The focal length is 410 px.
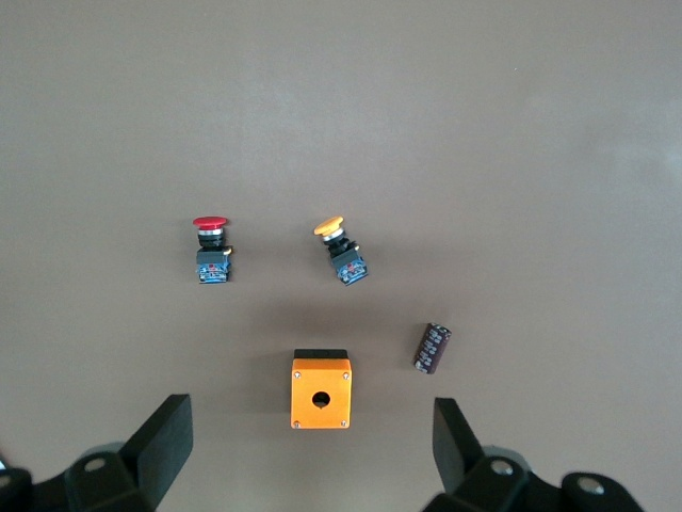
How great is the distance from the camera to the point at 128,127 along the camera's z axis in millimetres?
480

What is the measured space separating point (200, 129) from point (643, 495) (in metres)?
0.83

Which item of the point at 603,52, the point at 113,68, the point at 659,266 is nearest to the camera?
the point at 113,68

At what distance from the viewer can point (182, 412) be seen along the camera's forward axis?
0.467 ft

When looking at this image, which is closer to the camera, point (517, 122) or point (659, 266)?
point (517, 122)

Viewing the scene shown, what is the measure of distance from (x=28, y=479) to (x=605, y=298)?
0.63m

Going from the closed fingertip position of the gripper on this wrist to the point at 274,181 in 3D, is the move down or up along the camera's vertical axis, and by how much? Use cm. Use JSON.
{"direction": "up", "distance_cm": 15.2}

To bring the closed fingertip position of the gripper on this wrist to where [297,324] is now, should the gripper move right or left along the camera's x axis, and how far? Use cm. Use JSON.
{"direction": "left", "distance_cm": 4.9}

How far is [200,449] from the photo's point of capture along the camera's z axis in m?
0.57

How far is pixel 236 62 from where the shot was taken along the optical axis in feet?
1.55

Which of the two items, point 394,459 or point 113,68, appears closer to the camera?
point 113,68

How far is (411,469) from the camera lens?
0.60 metres

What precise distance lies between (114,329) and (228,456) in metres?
0.23

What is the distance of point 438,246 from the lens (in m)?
0.53

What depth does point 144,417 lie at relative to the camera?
0.55m

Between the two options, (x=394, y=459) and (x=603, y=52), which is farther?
(x=394, y=459)

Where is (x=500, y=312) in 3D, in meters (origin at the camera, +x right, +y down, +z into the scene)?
(0.212, 0.073, 0.556)

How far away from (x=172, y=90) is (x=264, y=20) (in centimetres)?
13.3

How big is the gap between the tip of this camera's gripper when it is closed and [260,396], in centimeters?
42.8

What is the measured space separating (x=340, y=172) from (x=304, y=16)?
0.18 m

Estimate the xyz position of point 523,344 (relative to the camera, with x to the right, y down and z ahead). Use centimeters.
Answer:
(24.9, 12.0, 56.9)

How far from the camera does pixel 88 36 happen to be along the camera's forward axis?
0.46 m

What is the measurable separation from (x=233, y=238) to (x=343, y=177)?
15.6 cm

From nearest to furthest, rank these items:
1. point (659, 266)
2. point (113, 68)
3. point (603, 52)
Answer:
1. point (113, 68)
2. point (603, 52)
3. point (659, 266)

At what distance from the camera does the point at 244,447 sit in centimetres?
57.2

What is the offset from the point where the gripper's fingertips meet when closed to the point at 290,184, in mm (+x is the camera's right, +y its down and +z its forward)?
(-54, -150, 342)

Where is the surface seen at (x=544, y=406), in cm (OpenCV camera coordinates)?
(28.9, 21.5, 59.0)
